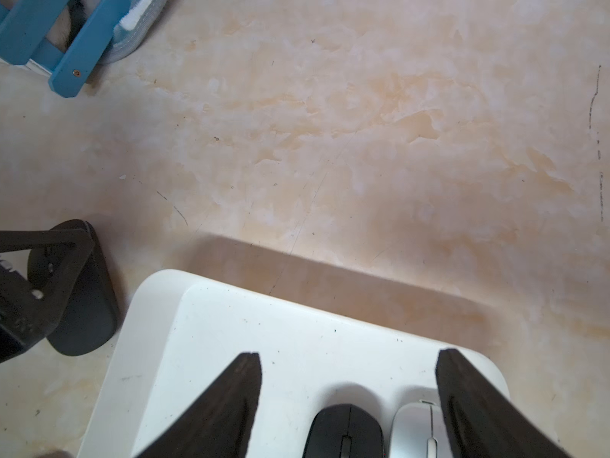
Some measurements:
[request] Is the robot's tool lined up with the black mouse @ 346,434, allowing 47 millimeters of error? Answer yes or no.
[reply] No.
[request] Relative move from jaws to the light grey mouse @ 420,439?
[reply] 52 millimeters right, 114 millimeters down and 35 millimeters forward.
[request] How far does the hand need to go straight ahead to be even with the black mouse @ 346,434?
[reply] 36 millimeters from the fingertips.
